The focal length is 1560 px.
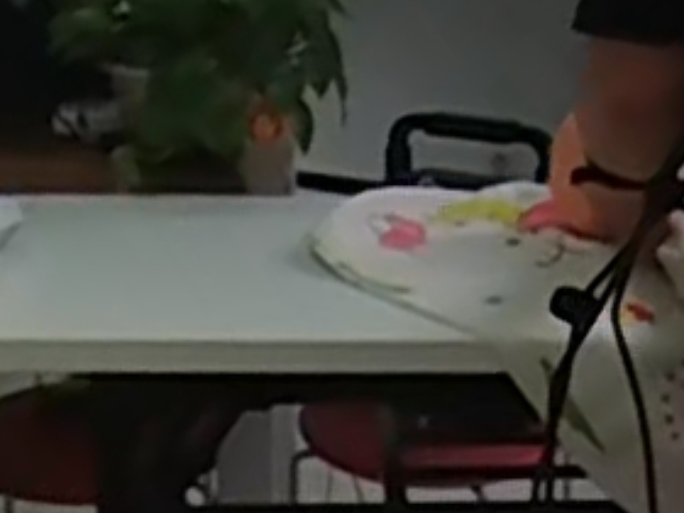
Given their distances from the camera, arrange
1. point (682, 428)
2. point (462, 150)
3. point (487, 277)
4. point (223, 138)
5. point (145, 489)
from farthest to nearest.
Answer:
point (462, 150) → point (223, 138) → point (145, 489) → point (487, 277) → point (682, 428)

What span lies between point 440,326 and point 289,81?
40.8cm

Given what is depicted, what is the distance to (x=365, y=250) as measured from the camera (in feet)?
4.35

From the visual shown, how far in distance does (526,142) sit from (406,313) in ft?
2.13

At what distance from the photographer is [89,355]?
3.891ft

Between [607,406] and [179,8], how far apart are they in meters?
0.63

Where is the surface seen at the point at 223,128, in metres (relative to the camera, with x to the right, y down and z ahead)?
(-0.117, -0.127, 1.553)

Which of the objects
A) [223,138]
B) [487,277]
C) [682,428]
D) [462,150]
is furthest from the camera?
[462,150]

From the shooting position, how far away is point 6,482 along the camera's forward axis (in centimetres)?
173.8

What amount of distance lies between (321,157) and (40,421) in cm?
75.8

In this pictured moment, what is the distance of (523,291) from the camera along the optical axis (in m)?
1.23

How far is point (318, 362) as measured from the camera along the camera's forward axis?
1215 millimetres

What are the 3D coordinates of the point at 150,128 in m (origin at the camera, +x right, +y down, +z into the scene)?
(-0.191, -0.128, 1.567)

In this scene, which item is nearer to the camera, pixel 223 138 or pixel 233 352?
pixel 233 352

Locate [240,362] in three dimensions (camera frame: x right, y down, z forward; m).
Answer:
(-0.078, 0.082, 1.216)

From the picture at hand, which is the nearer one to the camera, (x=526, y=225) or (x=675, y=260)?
(x=675, y=260)

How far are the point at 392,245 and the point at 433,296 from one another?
13.0 cm

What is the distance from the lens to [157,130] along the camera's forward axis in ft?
5.13

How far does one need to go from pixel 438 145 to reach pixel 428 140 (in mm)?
27

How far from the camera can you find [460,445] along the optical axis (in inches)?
53.41

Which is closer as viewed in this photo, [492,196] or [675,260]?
[675,260]

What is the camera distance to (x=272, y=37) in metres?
1.54

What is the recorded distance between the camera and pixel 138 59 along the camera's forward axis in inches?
60.68
